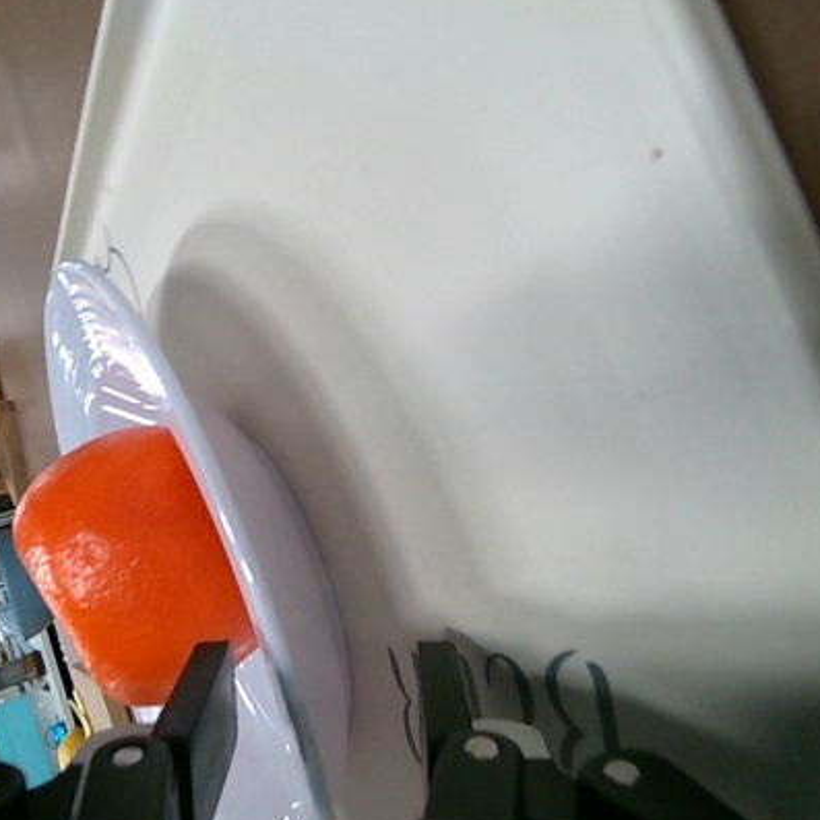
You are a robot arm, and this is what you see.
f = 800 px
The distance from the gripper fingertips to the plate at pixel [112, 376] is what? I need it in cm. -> Around 11.4 centimetres to the plate at pixel [112, 376].
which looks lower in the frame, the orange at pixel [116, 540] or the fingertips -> In the frame, the fingertips appear lower than the orange at pixel [116, 540].
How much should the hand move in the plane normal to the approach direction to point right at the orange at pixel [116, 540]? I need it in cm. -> The gripper should go 4.8 centimetres left and 2.4 centimetres up.
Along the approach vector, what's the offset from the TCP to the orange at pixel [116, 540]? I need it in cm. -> Looks like 1.9 centimetres.
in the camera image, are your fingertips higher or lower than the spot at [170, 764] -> In the camera image, the fingertips appear higher than the spot at [170, 764].
